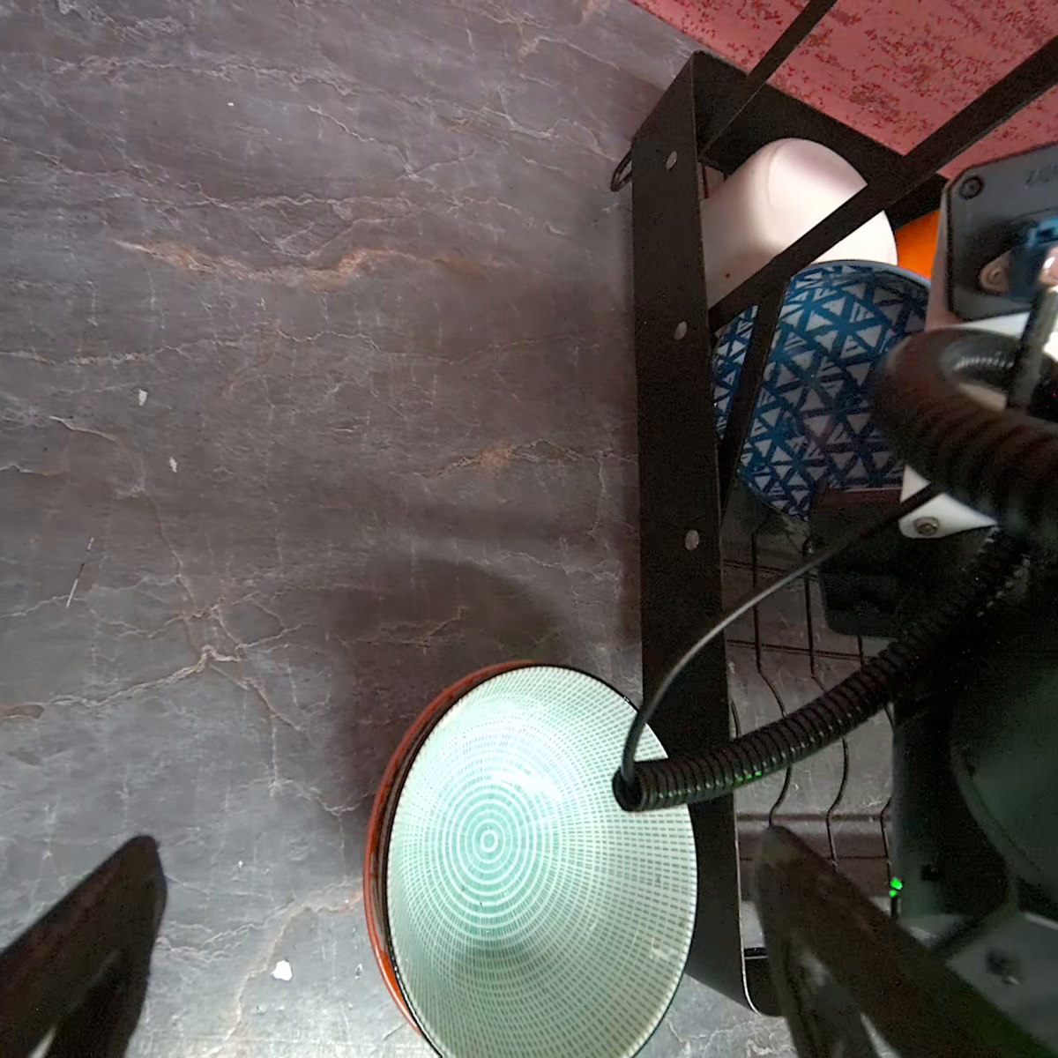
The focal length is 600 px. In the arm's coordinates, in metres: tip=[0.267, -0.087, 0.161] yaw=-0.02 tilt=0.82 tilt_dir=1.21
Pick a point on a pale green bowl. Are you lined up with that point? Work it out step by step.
Pale green bowl: pixel (539, 887)
Going straight down, the gripper lands at: (318, 780)
Gap right in the picture ≈ 0.079 m
Gap up in the picture ≈ -0.035 m
Picture right, in the arm's axes = (cos(yaw), sin(yaw)) = (cos(-0.02), sin(-0.02)) = (1.000, -0.020)
Picture up, in the arm's axes = (-sin(yaw), cos(yaw)) = (0.020, 1.000)
Move = gap right × picture right + gap up × picture up = 0.079 × (1.000, -0.020) + (-0.035) × (0.020, 1.000) = (0.078, -0.037) m
Goal = tip + move = (0.267, -0.087) + (0.078, -0.037) = (0.345, -0.124) m
Length of the move = √(0.078² + (-0.037)²) = 0.086 m
Lined up (within 0.02 m)? 0.086 ≥ 0.02, so no
